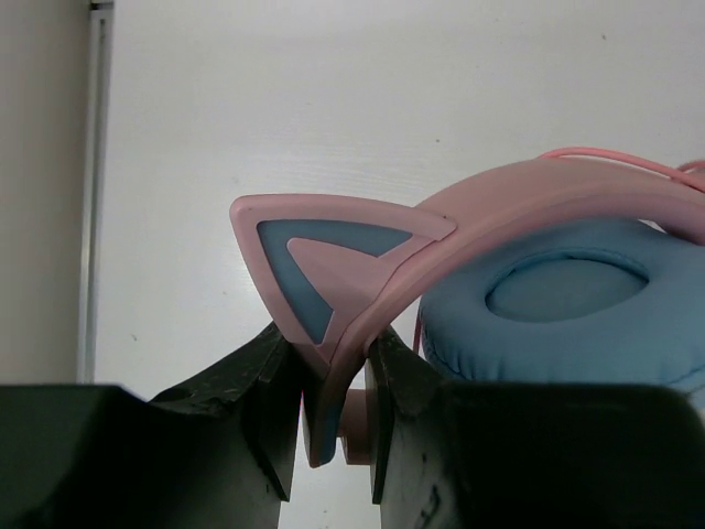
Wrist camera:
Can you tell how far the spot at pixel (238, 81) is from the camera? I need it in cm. 43.8 cm.
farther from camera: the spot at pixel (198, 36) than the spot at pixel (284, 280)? Yes.
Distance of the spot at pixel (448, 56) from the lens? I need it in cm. 39.8 cm.
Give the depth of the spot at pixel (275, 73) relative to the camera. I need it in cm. 43.0 cm.
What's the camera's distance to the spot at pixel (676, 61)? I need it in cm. 36.3 cm.
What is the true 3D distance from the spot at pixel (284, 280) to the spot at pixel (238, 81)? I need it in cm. 40.0 cm.
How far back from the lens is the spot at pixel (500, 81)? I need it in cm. 39.0 cm.
